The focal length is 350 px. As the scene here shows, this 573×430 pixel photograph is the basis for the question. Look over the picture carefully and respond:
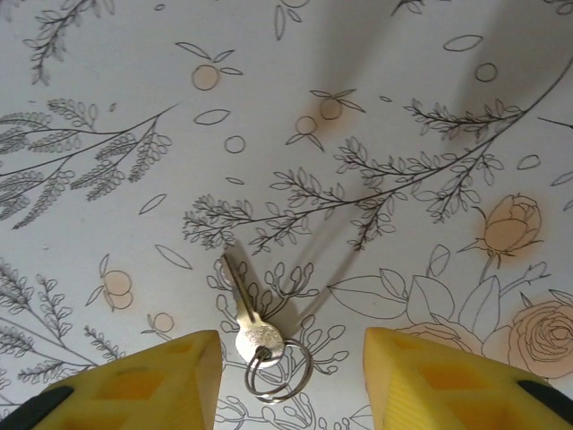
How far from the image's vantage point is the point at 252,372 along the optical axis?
116 millimetres

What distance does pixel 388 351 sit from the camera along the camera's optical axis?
7.6cm

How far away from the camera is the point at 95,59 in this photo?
0.110 metres

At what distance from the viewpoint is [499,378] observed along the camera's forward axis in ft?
0.211

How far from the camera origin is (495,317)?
4.36 inches

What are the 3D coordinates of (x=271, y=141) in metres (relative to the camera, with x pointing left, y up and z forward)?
(0.005, 0.023, 0.109)

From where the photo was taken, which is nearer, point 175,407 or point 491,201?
point 175,407

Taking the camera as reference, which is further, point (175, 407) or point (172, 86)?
point (172, 86)

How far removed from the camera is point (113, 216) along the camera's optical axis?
11.5 cm

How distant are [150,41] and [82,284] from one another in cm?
8.3

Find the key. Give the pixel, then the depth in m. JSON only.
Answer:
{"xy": [242, 305], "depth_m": 0.115}

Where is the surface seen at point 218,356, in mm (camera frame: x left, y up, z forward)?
(18, -37, 92)

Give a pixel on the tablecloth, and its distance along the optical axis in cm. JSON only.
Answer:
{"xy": [358, 134], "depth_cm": 10.8}

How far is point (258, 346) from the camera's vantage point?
11.5 cm

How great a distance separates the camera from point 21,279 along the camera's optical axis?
0.118 metres

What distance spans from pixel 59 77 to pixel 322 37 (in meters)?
0.085

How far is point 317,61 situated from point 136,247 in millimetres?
83

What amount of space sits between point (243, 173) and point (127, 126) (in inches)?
1.59
